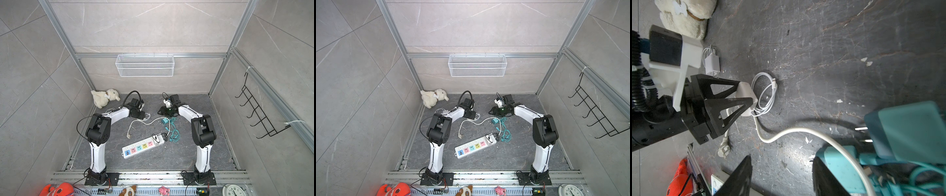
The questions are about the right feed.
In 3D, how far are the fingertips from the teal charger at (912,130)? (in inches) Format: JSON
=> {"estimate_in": 4.2}
